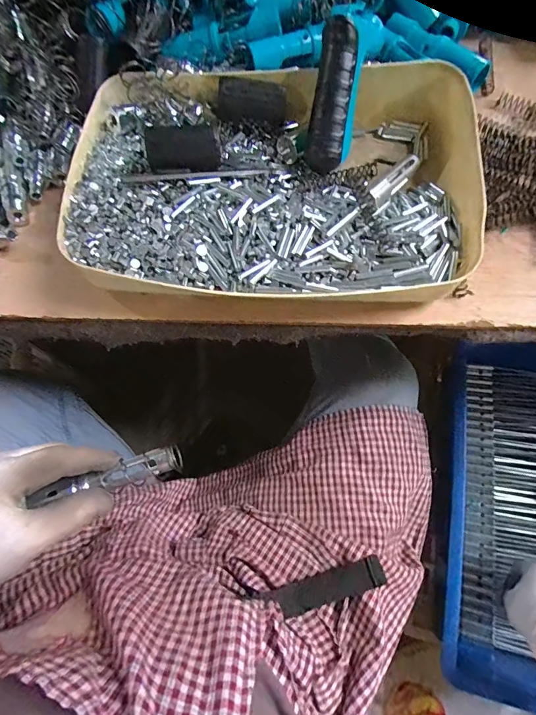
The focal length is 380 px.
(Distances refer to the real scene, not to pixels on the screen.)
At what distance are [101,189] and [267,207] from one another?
14.1cm

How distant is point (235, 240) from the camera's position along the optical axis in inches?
11.65

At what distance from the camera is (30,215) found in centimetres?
36.1

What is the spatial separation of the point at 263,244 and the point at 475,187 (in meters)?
0.171

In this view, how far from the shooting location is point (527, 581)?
39.3cm

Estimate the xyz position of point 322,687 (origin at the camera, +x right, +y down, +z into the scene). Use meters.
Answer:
(0.045, 0.271, 0.309)

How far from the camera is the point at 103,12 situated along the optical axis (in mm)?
332

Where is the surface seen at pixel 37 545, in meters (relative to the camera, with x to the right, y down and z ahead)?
(-0.147, 0.120, 0.241)

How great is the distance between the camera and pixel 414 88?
1.133 feet

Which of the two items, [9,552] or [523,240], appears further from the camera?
[523,240]

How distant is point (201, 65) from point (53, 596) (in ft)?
1.554

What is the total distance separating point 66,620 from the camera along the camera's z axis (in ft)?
0.804

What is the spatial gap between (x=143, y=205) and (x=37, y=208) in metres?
0.132

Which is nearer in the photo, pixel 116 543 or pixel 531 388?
pixel 116 543

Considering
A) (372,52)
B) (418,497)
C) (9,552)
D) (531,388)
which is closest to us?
(9,552)

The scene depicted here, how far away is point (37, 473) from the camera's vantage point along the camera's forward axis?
0.248 m

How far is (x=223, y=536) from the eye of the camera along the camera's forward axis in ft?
1.251

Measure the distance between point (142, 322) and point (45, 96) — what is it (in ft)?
0.813

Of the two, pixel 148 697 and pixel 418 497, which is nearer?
pixel 148 697

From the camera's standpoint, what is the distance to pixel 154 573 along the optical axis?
0.284 metres

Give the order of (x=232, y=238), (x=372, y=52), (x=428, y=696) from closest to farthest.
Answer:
(x=232, y=238) < (x=372, y=52) < (x=428, y=696)

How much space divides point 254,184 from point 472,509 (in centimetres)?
48.6

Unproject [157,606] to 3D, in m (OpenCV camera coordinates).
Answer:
(-0.072, 0.163, 0.246)
